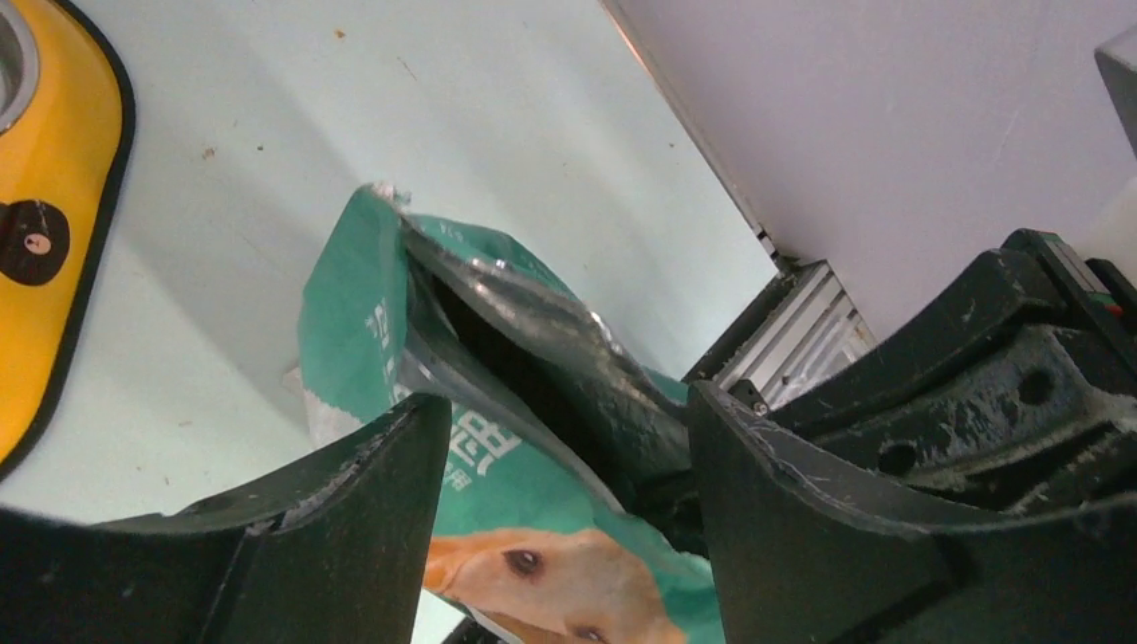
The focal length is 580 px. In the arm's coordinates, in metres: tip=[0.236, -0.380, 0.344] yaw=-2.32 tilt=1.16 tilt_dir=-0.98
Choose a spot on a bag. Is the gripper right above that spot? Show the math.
Bag: pixel (440, 314)
Spot straight below the gripper: (535, 402)
Offset right in the image ≈ -0.029 m
Offset up in the image ≈ 0.024 m
Image right, in the arm's axes = (cos(yaw), sin(yaw)) = (cos(-2.32), sin(-2.32)) = (-0.681, -0.732)
Image up, in the arm's axes = (-sin(yaw), cos(yaw)) = (0.732, -0.681)
Move = offset right · image right + offset up · image up = -0.029 · (-0.681, -0.732) + 0.024 · (0.732, -0.681) = (0.037, 0.005) m
New position = tip + move = (0.236, -0.380) + (0.037, 0.005) = (0.273, -0.375) m
Length of the move = √(0.037² + 0.005²) = 0.037 m
Lined up (within 0.02 m)? 0.037 ≥ 0.02, so no
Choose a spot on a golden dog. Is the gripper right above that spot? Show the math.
Golden dog: pixel (562, 586)
Spot straight below the gripper: (535, 402)
Offset right in the image ≈ 0.028 m
Offset up in the image ≈ -0.058 m
Image right, in the arm's axes = (cos(yaw), sin(yaw)) = (cos(-2.32), sin(-2.32)) = (-0.681, -0.732)
Image up, in the arm's axes = (-sin(yaw), cos(yaw)) = (0.732, -0.681)
Move = offset right · image right + offset up · image up = 0.028 · (-0.681, -0.732) + (-0.058) · (0.732, -0.681) = (-0.062, 0.019) m
New position = tip + move = (0.236, -0.380) + (-0.062, 0.019) = (0.174, -0.361) m
Length of the move = √((-0.062)² + 0.019²) = 0.065 m
Lined up (within 0.02 m)? 0.065 ≥ 0.02, so no
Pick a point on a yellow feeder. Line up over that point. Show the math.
Yellow feeder: pixel (65, 83)
Spot straight below the gripper: (535, 402)
Offset right in the image ≈ -0.202 m
Offset up in the image ≈ 0.213 m
Image right, in the arm's axes = (cos(yaw), sin(yaw)) = (cos(-2.32), sin(-2.32)) = (-0.681, -0.732)
Image up, in the arm's axes = (-sin(yaw), cos(yaw)) = (0.732, -0.681)
Move = offset right · image right + offset up · image up = -0.202 · (-0.681, -0.732) + 0.213 · (0.732, -0.681) = (0.293, 0.003) m
New position = tip + move = (0.236, -0.380) + (0.293, 0.003) = (0.529, -0.377) m
Length of the move = √(0.293² + 0.003²) = 0.293 m
Already lined up (within 0.02 m)? 0.293 ≥ 0.02, so no
